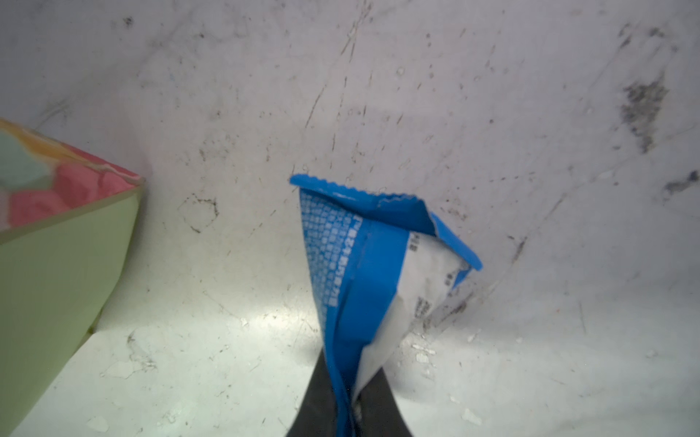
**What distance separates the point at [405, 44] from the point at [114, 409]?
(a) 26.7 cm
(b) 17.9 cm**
a

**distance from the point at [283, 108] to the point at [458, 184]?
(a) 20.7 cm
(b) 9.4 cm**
b

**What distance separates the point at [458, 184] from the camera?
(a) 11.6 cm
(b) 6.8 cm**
a

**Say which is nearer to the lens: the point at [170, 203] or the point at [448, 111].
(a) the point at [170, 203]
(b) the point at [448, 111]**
b

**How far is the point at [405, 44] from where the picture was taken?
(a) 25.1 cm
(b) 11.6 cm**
b

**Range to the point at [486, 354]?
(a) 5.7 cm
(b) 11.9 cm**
b

